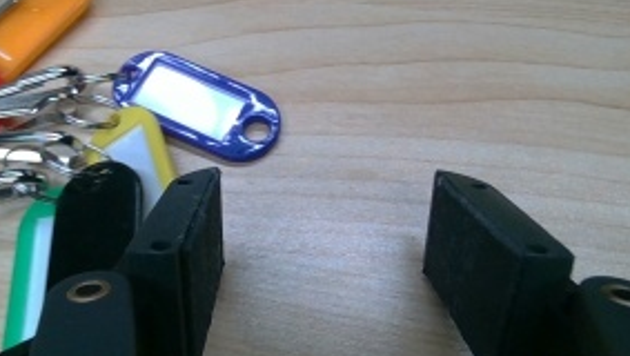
the spot at pixel 221,254 distance from viewpoint: 106 millimetres.
additional distance the spot at pixel 70,34 beyond the spot at pixel 87,305: 87 millimetres.
the blue tag @ 194,101 depth value: 130 millimetres.
measured distance the orange tag @ 32,18 to the blue tag @ 194,101: 59 millimetres.
